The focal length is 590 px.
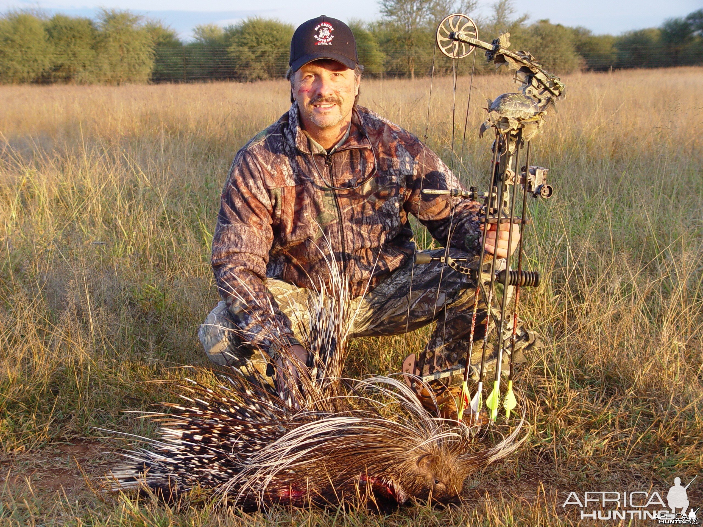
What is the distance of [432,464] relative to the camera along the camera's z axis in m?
2.41

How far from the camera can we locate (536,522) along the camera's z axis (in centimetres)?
222

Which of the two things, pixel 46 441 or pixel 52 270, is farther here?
pixel 52 270

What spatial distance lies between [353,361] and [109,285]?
181 centimetres

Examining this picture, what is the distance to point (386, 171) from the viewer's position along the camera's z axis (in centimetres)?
327

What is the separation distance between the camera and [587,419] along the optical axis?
2.89m

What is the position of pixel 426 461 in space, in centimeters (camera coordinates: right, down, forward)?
(31, 81, 240)

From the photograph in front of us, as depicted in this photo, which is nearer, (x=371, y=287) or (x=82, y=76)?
(x=371, y=287)

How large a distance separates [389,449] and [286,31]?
25.2m

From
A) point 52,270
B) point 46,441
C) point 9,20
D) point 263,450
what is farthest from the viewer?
point 9,20

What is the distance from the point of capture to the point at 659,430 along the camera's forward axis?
277 centimetres

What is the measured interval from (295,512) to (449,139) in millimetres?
4778

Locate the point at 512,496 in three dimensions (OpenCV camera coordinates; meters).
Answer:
(0.68, 0.98, 2.47)

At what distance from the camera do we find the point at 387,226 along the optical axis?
3.30m

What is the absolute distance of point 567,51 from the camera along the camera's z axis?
642 inches

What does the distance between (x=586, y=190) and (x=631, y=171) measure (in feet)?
2.31

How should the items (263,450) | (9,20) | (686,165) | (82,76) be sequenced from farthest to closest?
(9,20) > (82,76) > (686,165) > (263,450)

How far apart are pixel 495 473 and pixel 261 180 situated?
185 centimetres

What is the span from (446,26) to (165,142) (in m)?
5.60

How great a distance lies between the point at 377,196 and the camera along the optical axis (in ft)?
10.7

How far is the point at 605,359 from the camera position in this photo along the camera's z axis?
3.21 m

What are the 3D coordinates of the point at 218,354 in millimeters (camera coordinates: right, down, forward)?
(-695, 476, 3062)

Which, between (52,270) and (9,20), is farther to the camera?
(9,20)
